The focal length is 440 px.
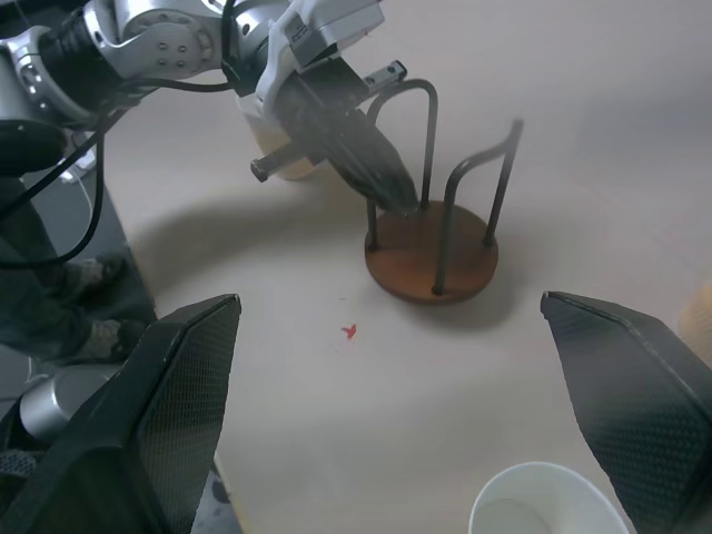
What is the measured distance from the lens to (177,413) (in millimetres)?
68

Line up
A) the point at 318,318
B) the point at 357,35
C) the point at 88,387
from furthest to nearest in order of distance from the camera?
the point at 88,387, the point at 318,318, the point at 357,35

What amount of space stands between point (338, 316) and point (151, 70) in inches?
8.73

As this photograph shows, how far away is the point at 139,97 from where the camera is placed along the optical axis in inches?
12.54

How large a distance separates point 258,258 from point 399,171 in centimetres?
17.8

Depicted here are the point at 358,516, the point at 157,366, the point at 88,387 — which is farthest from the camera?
the point at 88,387

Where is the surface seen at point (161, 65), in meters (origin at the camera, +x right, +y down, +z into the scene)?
(-0.126, -0.135, 0.291)

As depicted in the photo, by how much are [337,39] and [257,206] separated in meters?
0.231

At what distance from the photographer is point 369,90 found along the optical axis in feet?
0.881

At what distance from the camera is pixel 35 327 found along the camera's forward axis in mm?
958

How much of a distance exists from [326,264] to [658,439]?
12.74 inches

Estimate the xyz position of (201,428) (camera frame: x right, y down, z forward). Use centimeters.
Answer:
(-2.6, 2.8, 7.7)

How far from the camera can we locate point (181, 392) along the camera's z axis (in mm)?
69

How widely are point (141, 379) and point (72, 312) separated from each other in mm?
1180

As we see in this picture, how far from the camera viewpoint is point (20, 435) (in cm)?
41.4

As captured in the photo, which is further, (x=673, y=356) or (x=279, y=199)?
(x=279, y=199)

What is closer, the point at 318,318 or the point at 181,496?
the point at 181,496

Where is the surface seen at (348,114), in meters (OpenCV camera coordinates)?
(-0.001, -0.092, 0.262)

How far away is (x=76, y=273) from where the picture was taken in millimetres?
1149

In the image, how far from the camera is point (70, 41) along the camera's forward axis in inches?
10.94

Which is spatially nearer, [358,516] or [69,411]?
[358,516]

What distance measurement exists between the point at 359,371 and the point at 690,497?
10.83 inches

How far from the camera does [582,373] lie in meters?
0.086
